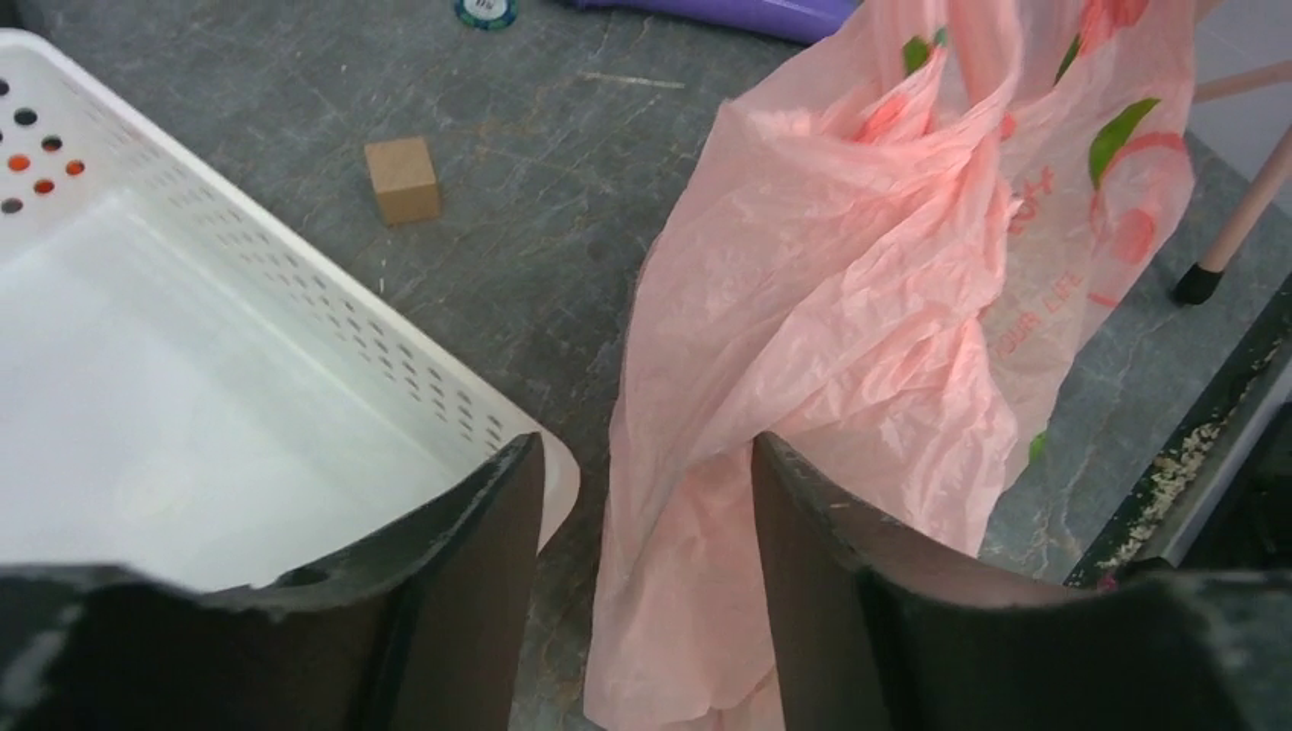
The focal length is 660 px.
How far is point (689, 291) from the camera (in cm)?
16.2
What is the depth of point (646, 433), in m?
0.160
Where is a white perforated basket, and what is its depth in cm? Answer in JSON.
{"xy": [239, 418], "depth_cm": 29.6}
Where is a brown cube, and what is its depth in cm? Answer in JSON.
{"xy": [401, 171], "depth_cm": 33.0}
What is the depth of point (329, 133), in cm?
36.4
